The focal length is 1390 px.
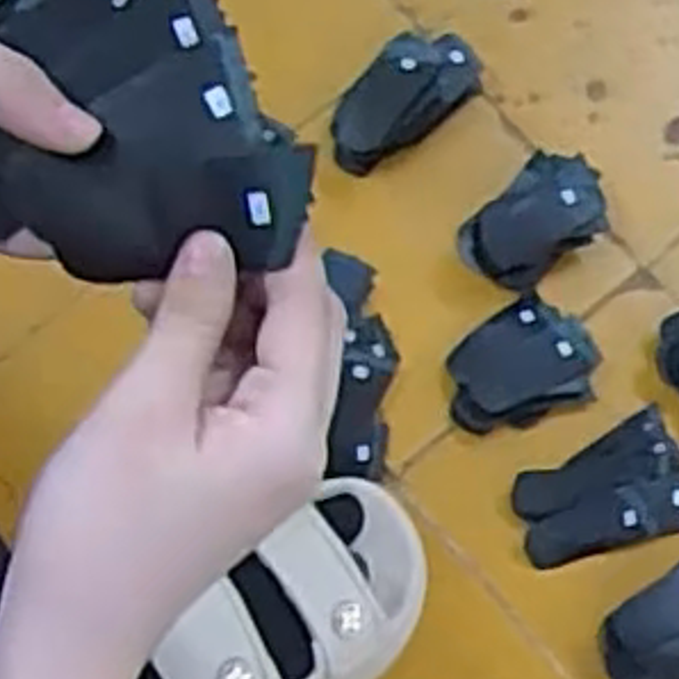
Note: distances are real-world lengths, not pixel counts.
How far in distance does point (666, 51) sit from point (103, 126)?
0.549 m

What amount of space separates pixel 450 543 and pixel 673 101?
0.991 ft

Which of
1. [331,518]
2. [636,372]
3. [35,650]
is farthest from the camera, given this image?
[636,372]

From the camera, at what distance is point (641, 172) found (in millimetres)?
839

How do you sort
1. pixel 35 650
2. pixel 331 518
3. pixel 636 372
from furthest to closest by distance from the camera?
pixel 636 372, pixel 331 518, pixel 35 650

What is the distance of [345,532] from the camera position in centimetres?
72.2

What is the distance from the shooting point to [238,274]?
1.285 feet

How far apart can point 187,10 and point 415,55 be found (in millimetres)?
453

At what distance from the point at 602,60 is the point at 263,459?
558 mm

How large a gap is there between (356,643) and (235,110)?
37.8 cm

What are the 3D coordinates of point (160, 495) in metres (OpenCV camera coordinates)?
(-0.046, 0.040, 0.360)

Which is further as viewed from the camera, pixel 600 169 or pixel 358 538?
pixel 600 169

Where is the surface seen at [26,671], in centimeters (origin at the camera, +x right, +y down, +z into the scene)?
(-8.0, 8.4, 35.3)

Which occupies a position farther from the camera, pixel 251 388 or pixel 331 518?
pixel 331 518

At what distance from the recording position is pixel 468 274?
2.641 feet

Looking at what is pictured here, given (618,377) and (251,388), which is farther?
(618,377)

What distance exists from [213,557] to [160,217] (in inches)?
3.74

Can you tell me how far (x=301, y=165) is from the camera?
1.267 feet

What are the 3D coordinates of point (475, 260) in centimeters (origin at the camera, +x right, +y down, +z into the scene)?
(7.8, -4.5, 80.4)

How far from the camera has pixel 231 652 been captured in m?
0.669

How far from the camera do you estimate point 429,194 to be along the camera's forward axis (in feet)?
2.684

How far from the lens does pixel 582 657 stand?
758mm

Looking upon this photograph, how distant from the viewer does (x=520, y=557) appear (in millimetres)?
773
